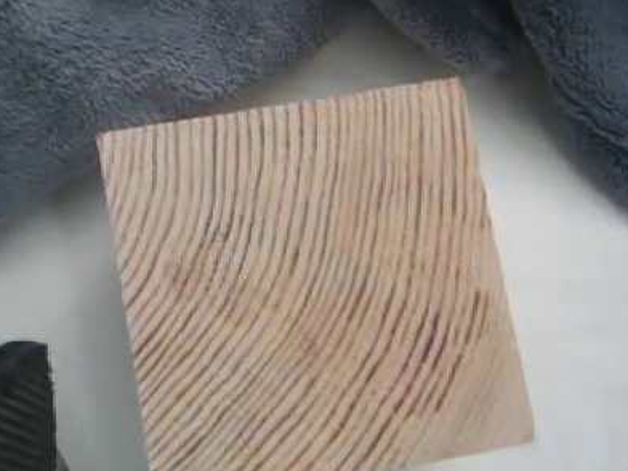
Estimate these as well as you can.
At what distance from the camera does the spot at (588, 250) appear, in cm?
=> I'd say 24 centimeters.
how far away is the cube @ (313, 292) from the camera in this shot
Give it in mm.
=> Close to 162 millimeters.
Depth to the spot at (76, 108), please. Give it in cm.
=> Depth: 20 centimeters.
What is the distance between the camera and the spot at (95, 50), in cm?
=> About 19 centimeters from the camera.
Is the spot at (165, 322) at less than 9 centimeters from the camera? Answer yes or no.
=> no
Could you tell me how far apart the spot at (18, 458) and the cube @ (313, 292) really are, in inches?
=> Approximately 3 inches.
